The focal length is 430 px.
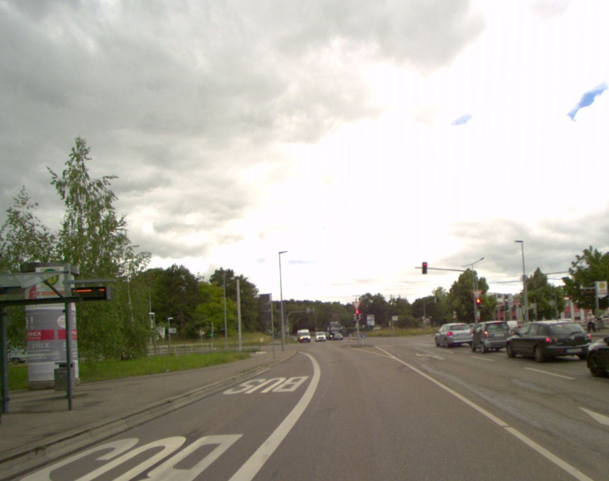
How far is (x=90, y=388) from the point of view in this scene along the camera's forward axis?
15.2 m

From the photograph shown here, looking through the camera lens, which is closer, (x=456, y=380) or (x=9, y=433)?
(x=9, y=433)

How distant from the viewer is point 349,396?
10317 mm

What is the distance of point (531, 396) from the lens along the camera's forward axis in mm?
8409

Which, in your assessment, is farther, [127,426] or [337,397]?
[337,397]

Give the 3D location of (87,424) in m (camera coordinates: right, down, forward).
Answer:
(-4.04, 3.45, 7.98)

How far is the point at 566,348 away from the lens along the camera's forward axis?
12708 millimetres

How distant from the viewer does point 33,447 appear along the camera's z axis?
632cm

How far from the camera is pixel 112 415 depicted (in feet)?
29.0

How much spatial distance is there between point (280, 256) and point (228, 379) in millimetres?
20432

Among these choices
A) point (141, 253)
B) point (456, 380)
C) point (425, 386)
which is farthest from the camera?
point (141, 253)

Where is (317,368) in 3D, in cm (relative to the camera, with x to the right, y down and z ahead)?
(64, 581, 1878)

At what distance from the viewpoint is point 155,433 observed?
296 inches

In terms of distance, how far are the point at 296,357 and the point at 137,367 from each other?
990 cm

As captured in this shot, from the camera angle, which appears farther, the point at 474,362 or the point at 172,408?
the point at 474,362

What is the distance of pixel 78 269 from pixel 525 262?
106 feet

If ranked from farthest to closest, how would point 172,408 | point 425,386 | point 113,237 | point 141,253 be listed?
point 141,253 > point 113,237 > point 425,386 > point 172,408

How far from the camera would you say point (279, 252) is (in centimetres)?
3541

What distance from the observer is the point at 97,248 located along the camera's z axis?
1980 cm

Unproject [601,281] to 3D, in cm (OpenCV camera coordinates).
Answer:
(2432, 308, 3243)

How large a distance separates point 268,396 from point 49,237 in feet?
49.8

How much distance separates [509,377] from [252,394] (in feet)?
24.7

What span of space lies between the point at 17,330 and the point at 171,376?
19.4 feet
